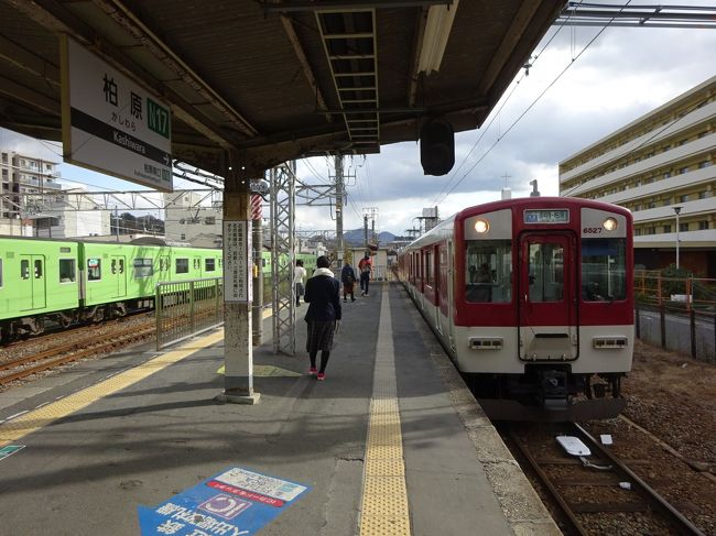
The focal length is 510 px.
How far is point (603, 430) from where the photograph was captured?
7652 mm

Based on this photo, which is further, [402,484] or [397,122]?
[397,122]

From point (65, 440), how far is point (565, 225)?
19.8ft

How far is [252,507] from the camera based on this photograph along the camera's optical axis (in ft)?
11.5

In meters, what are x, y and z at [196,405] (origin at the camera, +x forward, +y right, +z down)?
(5.89, -1.85, 1.58)

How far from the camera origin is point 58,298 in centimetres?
1359

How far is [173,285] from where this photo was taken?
9.76 metres

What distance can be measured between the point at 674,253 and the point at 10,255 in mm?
43310

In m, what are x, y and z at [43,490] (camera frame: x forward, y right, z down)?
(3.77, -2.31, 1.63)

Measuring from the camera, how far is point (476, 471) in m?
4.14

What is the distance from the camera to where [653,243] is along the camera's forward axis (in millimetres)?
41281

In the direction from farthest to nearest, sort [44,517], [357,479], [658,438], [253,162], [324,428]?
[658,438] > [253,162] > [324,428] > [357,479] > [44,517]

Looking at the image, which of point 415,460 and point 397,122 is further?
point 397,122

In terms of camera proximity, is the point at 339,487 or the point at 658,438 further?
the point at 658,438

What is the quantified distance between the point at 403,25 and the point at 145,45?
6.59 feet

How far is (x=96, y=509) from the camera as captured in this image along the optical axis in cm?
348

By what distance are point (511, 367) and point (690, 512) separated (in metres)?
2.27

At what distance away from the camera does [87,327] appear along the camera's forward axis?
15.5m

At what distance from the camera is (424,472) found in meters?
4.10

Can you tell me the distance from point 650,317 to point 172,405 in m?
14.8

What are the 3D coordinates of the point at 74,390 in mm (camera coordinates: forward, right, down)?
(6777, -3745, 1614)

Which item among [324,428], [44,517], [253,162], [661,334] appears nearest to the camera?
[44,517]

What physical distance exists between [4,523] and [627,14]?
9835 millimetres
